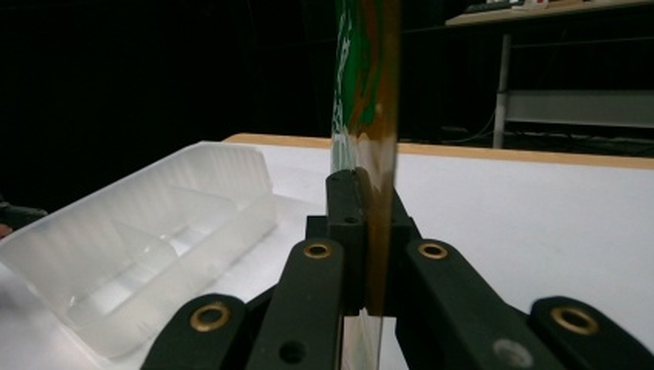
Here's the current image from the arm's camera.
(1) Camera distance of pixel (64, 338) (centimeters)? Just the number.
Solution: 31.1
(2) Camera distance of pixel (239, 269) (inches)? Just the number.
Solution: 13.6
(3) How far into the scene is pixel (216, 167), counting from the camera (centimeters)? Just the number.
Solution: 43.5
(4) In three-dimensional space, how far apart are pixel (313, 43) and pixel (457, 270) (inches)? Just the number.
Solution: 54.3
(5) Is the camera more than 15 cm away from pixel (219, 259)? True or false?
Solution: true
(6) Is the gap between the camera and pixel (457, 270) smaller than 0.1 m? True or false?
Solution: true
